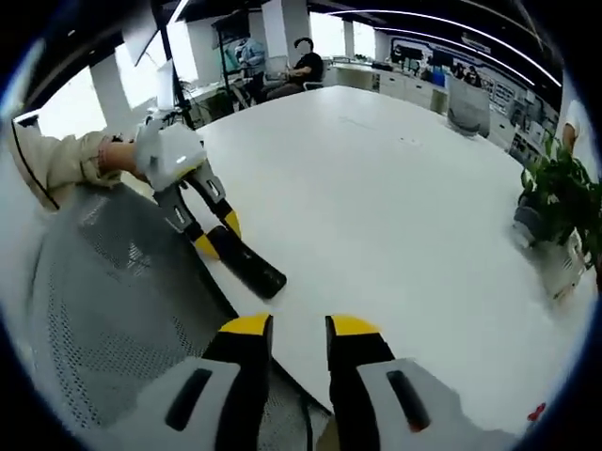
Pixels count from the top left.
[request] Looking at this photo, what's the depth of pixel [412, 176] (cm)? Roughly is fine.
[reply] 38 cm from the camera.
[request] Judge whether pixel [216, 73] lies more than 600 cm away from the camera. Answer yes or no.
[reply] no
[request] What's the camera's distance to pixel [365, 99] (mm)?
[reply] I'd estimate 810 mm.
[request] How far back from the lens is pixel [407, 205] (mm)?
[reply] About 325 mm.
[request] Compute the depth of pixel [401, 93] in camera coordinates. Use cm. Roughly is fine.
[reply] That's 186 cm.
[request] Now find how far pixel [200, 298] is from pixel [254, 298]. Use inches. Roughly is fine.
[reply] 3 in or so.
